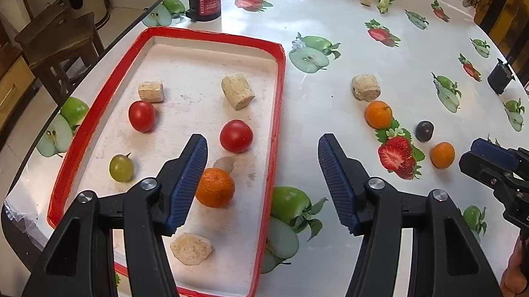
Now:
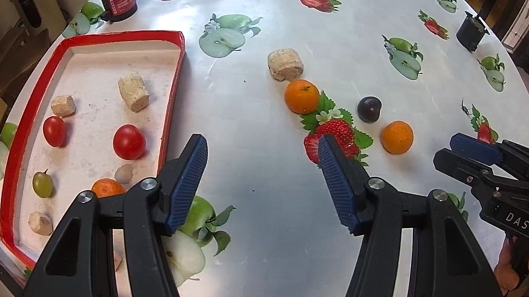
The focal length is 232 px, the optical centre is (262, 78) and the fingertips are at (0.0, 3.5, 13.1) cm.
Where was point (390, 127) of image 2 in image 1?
[439, 146]
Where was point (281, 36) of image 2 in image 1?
[358, 63]
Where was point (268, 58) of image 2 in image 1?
[352, 80]
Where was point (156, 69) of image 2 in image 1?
[252, 73]
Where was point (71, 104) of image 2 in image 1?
[162, 92]
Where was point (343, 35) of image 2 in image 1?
[403, 68]
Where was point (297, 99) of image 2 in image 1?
[377, 116]
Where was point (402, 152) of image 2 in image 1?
[445, 167]
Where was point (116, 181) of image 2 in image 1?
[224, 171]
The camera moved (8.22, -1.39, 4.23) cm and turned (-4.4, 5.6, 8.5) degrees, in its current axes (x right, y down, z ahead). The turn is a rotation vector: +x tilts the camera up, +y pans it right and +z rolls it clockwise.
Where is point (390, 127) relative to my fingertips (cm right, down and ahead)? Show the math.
Same point in image 1: (439, 146)
Lens distortion: too large to triangulate
Depth by eye: about 20.5 cm
Right of the camera: about 12.9 cm
Down from the camera: about 4.9 cm
Offset = (right, down, depth) - fingertips = (12.9, 4.9, 20.5) - (0.0, 3.5, 13.1) = (12.9, 1.4, 7.4) cm
Would the fingertips close on that exact spot? no
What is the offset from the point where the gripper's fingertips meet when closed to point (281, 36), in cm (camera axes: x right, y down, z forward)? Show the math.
Same point in image 1: (358, 63)
Lens distortion: too large to triangulate
Depth by eye: about 30.9 cm
Right of the camera = (x - centre x) * depth / focal length = (281 - 262) * 30.9 / 232 = 2.5 cm
Down from the camera = (y - centre y) * depth / focal length = (36 - 78) * 30.9 / 232 = -5.6 cm
Offset = (right, down, depth) - fingertips = (2.5, -5.6, 30.9) - (0.0, 3.5, 13.1) = (2.5, -9.1, 17.8) cm
Would the fingertips close on that exact spot? no
